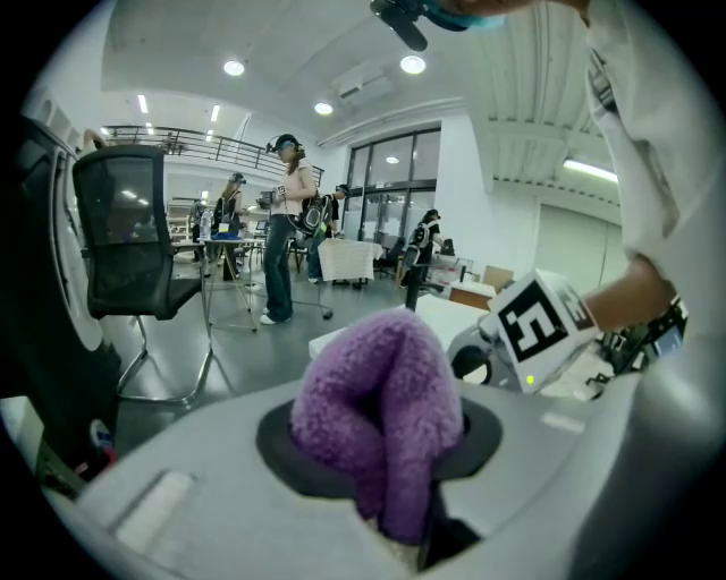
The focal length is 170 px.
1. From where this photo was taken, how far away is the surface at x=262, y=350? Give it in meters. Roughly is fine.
1.0 m
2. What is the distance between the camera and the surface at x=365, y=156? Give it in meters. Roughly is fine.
5.3 m
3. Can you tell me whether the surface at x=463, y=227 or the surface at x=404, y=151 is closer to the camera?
The surface at x=463, y=227
